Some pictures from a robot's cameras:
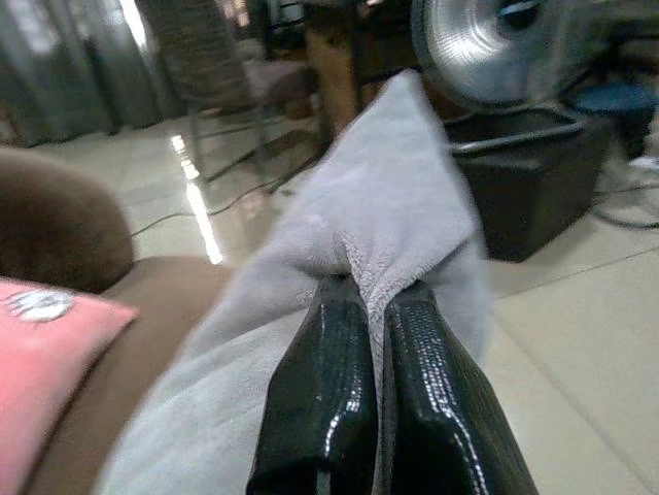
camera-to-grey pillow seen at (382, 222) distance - 10.7 centimeters.
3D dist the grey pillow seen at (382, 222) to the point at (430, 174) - 3.3 centimeters.
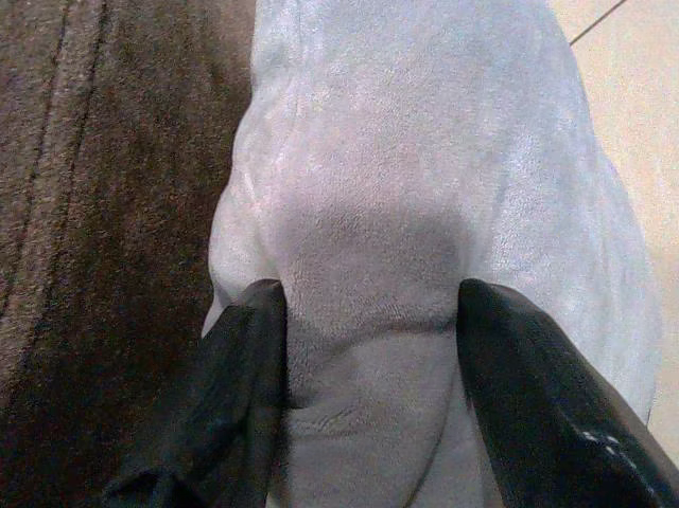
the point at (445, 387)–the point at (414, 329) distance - 1.4 centimeters.
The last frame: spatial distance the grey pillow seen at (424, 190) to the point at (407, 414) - 4.8 centimeters.
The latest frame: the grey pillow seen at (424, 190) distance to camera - 9.7 centimeters.
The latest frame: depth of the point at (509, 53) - 11.4 centimeters.
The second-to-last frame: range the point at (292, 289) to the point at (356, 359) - 5.5 centimeters.
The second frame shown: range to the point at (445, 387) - 9.3 centimeters.
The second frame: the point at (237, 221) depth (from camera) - 10.6 centimeters.
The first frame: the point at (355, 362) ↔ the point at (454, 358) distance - 1.5 centimeters.
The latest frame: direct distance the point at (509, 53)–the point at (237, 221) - 8.3 centimeters.
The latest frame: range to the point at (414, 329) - 9.3 centimeters.
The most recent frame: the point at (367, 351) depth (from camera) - 9.2 centimeters.
